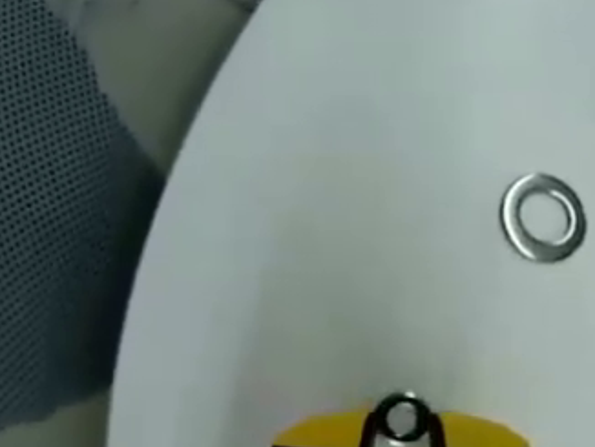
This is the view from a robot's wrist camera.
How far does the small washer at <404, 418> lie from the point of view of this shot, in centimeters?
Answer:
11.5cm
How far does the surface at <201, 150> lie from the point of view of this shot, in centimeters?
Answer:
16.9cm
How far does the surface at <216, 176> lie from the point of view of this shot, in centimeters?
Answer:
16.3cm
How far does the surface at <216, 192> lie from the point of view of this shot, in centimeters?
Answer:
16.0cm
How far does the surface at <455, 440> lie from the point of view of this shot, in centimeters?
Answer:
8.0cm
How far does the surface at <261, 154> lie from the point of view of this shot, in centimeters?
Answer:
16.1cm
